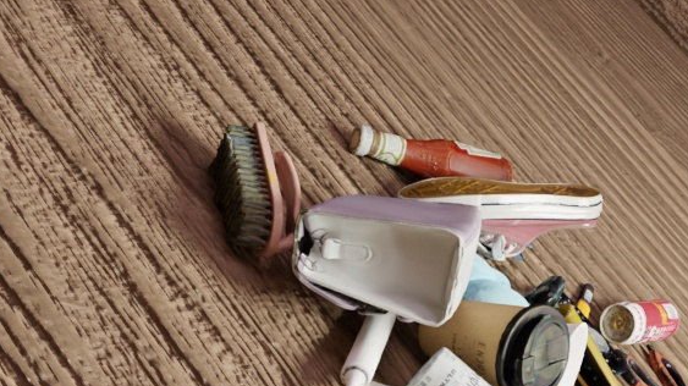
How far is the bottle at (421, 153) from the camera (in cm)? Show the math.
Edge pixels: (349, 144), (512, 171)
Actual size across the line of sight ≈ 19.6 cm
Size in the image = sqrt((512 - 349)^2 + (171 - 144)^2) = 165 px
Focal length ≈ 1120 px
Distance = focal length * actual size / size in the image = 1120 * 19.6 / 165 = 133.0 cm
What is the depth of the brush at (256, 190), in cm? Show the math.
Edge pixels: (234, 125), (270, 258)
Actual size across the line of sight ≈ 12.5 cm
Size in the image = sqrt((270 - 234)^2 + (258 - 125)^2) = 138 px
Distance = focal length * actual size / size in the image = 1120 * 12.5 / 138 = 101.4 cm
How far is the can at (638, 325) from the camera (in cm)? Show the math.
Edge pixels: (598, 325), (679, 321)
Actual size across the line of sight ≈ 10.3 cm
Size in the image = sqrt((679 - 598)^2 + (325 - 321)^2) = 81 px
Distance = focal length * actual size / size in the image = 1120 * 10.3 / 81 = 142.4 cm
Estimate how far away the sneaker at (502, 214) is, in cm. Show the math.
Edge pixels: (399, 194), (603, 206)
Actual size across the line of sight ≈ 23.3 cm
Size in the image = sqrt((603 - 399)^2 + (206 - 194)^2) = 204 px
Distance = focal length * actual size / size in the image = 1120 * 23.3 / 204 = 127.9 cm
